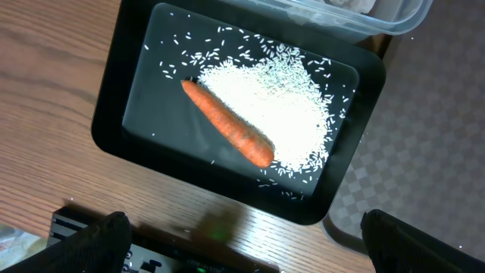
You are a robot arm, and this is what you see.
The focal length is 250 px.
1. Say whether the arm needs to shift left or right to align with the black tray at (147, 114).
left
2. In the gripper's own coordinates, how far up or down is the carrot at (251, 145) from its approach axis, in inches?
down: 2 inches
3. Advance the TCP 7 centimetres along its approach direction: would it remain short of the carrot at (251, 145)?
yes
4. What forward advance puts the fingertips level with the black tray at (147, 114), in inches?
8 inches
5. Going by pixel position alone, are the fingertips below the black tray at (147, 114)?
yes
